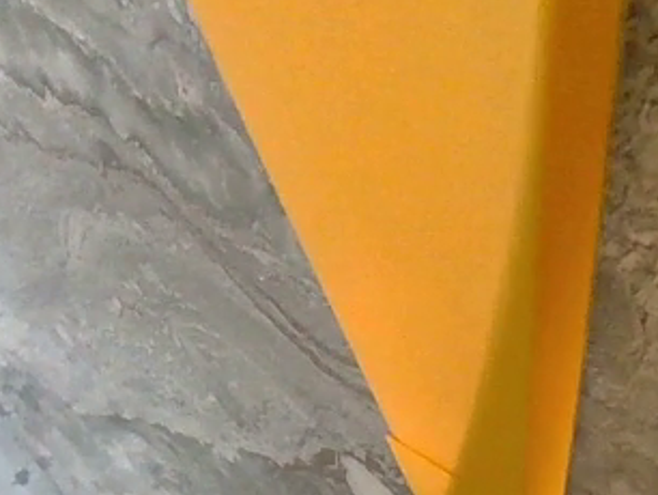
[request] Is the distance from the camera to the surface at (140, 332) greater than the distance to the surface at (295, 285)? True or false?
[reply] true
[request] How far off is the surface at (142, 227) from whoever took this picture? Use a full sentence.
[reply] The camera is separated from the surface at (142, 227) by 7.8 inches.
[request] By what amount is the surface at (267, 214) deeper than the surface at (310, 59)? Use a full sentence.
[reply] Subtracting the depth of the surface at (310, 59) from that of the surface at (267, 214) gives 1.3 inches.
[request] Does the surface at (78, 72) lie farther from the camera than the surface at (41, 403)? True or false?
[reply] false
